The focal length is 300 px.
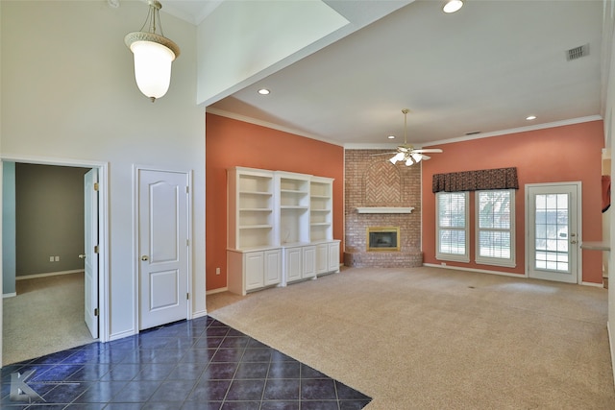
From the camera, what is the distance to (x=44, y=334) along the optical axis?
355 centimetres

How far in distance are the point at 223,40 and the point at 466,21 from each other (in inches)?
106

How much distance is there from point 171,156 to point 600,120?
7.59m

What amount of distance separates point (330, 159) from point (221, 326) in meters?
4.93

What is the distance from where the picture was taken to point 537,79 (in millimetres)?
4012

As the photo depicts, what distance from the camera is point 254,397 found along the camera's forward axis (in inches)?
95.1

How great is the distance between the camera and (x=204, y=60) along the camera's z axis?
3.98 m

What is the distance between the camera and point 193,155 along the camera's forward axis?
4121mm

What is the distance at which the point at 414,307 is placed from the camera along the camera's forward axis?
4.50 meters

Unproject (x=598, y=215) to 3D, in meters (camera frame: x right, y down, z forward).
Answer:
(5.44, 0.20, 5.56)

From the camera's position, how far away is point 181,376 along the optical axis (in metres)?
2.72

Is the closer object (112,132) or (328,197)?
(112,132)

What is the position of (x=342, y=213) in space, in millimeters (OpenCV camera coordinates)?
(930, 229, 7879)

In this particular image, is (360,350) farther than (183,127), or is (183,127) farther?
(183,127)

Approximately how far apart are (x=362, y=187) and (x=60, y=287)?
6.95 m

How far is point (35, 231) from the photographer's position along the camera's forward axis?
6656 millimetres

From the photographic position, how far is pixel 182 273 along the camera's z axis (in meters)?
4.03

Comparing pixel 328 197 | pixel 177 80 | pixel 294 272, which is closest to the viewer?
pixel 177 80

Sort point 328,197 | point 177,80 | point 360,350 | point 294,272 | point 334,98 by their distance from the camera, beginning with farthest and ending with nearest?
1. point 328,197
2. point 294,272
3. point 334,98
4. point 177,80
5. point 360,350

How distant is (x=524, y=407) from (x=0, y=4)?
5.69 m

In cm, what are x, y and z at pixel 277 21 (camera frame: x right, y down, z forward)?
(-30, -180, 291)

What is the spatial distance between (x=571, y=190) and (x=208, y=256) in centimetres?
706
